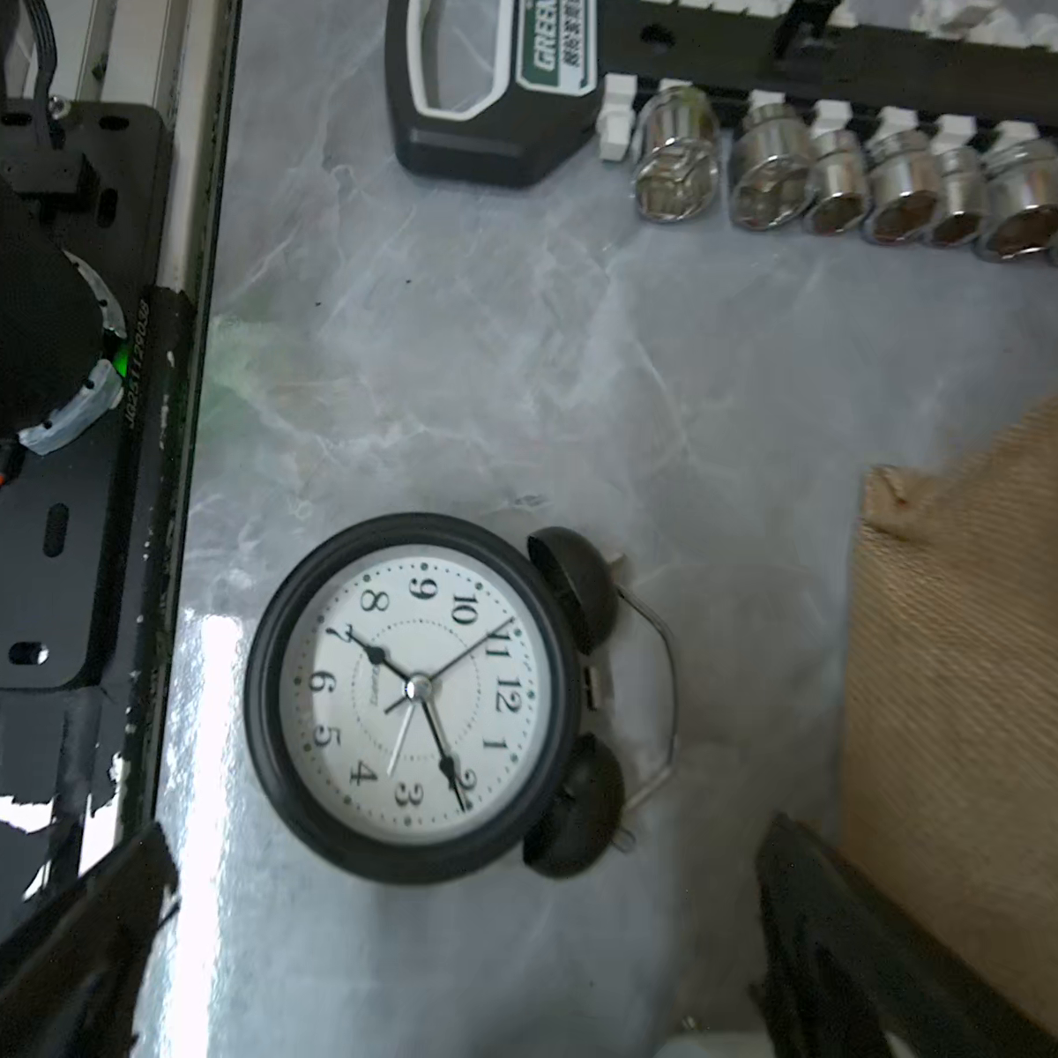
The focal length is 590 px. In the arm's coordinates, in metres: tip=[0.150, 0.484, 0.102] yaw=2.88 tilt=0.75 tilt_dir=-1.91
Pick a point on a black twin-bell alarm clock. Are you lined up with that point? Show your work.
Black twin-bell alarm clock: pixel (415, 696)
Going straight down, the gripper lands at: (438, 814)
Gap right in the image ≈ -0.006 m
Gap up in the image ≈ 0.026 m
Image right, in the arm's axes = (cos(yaw), sin(yaw)) = (cos(2.88), sin(2.88)) = (-0.966, 0.259)
Image up, in the arm's axes = (-sin(yaw), cos(yaw)) = (-0.259, -0.966)
Move = gap right × image right + gap up × image up = -0.006 × (-0.966, 0.259) + 0.026 × (-0.259, -0.966) = (-0.001, -0.027) m
Target = tip + move = (0.150, 0.484) + (-0.001, -0.027) = (0.149, 0.457) m
Length of the move = √((-0.001)² + (-0.027)²) = 0.027 m
Lined up (within 0.02 m)? 0.027 ≥ 0.02, so no
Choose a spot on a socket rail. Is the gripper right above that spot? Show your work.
Socket rail: pixel (890, 183)
Going straight down, the gripper lands at: (438, 814)
Gap right in the image ≈ 0.167 m
Gap up in the image ≈ 0.201 m
Image right, in the arm's axes = (cos(yaw), sin(yaw)) = (cos(2.88), sin(2.88)) = (-0.966, 0.259)
Image up, in the arm's axes = (-sin(yaw), cos(yaw)) = (-0.259, -0.966)
Move = gap right × image right + gap up × image up = 0.167 × (-0.966, 0.259) + 0.201 × (-0.259, -0.966) = (-0.213, -0.151) m
Target = tip + move = (0.150, 0.484) + (-0.213, -0.151) = (-0.063, 0.333) m
Length of the move = √((-0.213)² + (-0.151)²) = 0.261 m
Lined up (within 0.02 m)? 0.261 ≥ 0.02, so no
